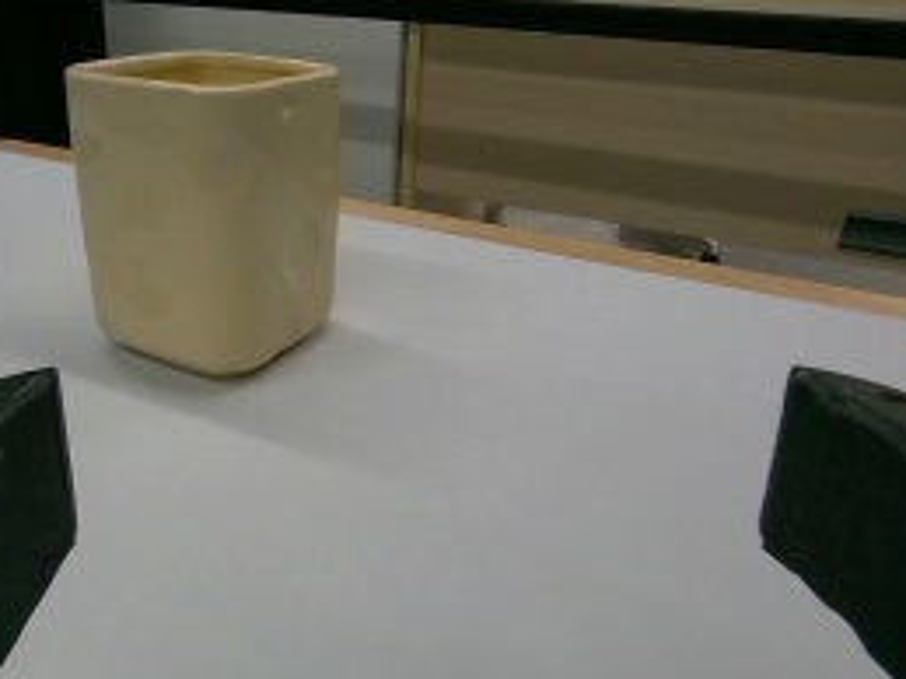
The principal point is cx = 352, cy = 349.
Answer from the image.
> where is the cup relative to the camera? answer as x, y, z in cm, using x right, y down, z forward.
[-4.7, -4.5, 25.5]
